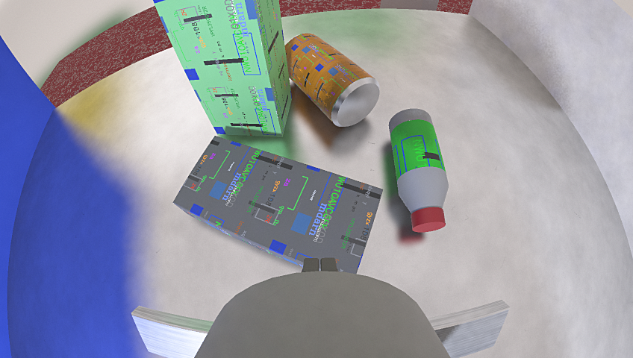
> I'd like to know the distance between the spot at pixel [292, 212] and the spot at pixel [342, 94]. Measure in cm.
Around 11.9 cm
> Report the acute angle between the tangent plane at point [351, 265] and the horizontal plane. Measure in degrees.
Around 0 degrees
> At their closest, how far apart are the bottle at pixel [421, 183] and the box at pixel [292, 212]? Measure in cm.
Around 1.7 cm
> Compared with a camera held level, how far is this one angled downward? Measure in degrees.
Around 62 degrees
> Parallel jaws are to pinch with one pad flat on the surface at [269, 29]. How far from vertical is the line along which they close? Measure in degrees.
Around 90 degrees
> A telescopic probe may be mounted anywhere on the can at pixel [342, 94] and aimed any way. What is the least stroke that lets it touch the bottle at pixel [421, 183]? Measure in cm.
Around 3.0 cm
